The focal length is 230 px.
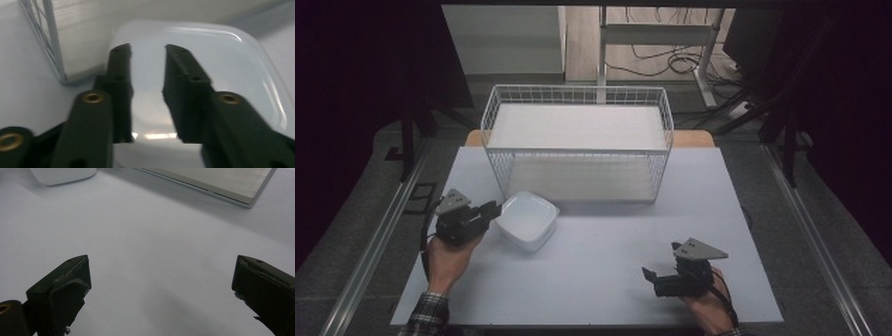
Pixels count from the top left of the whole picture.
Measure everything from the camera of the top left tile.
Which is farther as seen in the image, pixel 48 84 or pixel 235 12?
pixel 235 12

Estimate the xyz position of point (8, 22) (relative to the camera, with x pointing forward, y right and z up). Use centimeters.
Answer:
(24.7, -16.0, 7.0)

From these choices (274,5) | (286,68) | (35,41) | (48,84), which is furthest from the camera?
(274,5)

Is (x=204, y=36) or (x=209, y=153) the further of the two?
(x=204, y=36)

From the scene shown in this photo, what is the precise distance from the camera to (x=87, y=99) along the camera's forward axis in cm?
7.6

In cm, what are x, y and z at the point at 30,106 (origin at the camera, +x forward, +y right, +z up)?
(19.2, -10.1, -1.9)

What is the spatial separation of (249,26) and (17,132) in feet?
1.06

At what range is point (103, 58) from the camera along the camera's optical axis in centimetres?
22.0

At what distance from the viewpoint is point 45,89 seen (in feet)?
0.67

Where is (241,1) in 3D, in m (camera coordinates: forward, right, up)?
(0.323, 0.132, 0.116)

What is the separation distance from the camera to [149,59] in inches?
9.63

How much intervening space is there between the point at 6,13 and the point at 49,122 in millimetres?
160

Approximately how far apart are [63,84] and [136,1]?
0.15 metres

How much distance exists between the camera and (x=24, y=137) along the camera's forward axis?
0.06 m

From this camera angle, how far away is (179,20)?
0.28 metres

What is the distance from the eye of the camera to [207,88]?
8.5 centimetres

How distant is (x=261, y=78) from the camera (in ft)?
0.85

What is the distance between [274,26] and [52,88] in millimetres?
305

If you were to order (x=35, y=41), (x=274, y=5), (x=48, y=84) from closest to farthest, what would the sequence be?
(x=48, y=84) → (x=35, y=41) → (x=274, y=5)

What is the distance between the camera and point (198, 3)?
0.30 metres

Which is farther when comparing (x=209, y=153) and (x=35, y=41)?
(x=35, y=41)

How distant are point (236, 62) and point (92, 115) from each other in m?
0.23
